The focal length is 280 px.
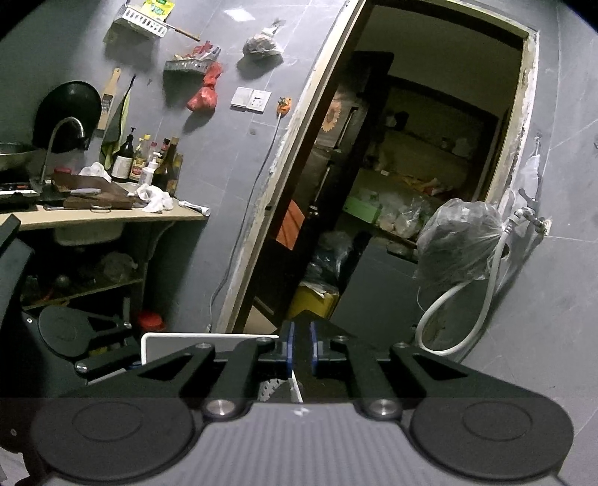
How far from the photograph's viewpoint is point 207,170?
1112mm

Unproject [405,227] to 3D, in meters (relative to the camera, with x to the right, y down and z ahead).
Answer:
(0.785, -0.258, 2.023)

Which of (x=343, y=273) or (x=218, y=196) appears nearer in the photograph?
(x=218, y=196)

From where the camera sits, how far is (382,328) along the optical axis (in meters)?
1.28

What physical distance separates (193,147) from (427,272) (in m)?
1.09

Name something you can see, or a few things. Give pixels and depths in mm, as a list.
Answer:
- doorway [411,187]: 1950 mm
- white hose [493,282]: 619 mm

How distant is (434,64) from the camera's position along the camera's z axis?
1547 mm

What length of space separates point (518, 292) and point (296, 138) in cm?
90.6

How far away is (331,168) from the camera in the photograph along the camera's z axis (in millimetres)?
1716

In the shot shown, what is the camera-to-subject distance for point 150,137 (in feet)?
3.69

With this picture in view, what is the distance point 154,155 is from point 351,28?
41.81 inches

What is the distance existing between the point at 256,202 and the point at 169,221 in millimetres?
385

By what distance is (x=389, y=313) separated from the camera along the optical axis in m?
1.25

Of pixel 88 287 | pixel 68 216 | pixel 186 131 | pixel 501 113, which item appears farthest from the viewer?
pixel 501 113

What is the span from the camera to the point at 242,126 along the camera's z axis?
1026 millimetres

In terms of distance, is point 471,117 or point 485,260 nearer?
point 485,260

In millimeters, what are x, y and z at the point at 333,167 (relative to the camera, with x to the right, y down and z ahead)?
(196, -605, 1708)

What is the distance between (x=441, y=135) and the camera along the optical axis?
71.04 inches
